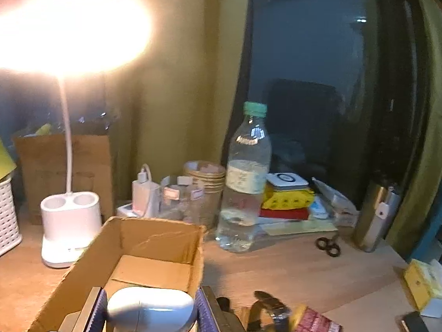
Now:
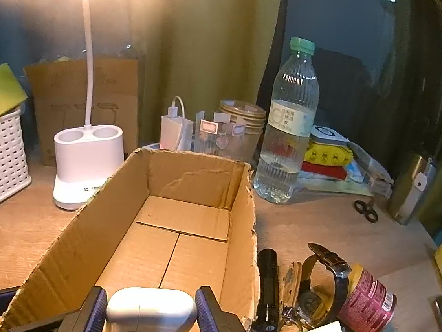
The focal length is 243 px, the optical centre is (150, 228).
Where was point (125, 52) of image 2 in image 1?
[100, 119]
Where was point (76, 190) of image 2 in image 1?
[61, 250]
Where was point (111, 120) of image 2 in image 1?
[89, 186]
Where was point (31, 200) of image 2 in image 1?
[22, 257]
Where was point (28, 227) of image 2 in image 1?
[22, 282]
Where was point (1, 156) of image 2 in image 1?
out of view
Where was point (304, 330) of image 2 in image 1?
out of view
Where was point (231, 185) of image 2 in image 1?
[191, 243]
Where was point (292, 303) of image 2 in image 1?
out of view
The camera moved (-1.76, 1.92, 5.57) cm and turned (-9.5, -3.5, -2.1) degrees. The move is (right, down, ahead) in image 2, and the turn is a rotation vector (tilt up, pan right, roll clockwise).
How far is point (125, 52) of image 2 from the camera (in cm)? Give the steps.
In image 1: (100, 119)
Lens distortion: too large to triangulate
Depth by eye ≈ 32.0 cm
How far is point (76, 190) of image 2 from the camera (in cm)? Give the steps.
In image 1: (61, 250)
Lens distortion: too large to triangulate
Depth by eye ≈ 29.5 cm
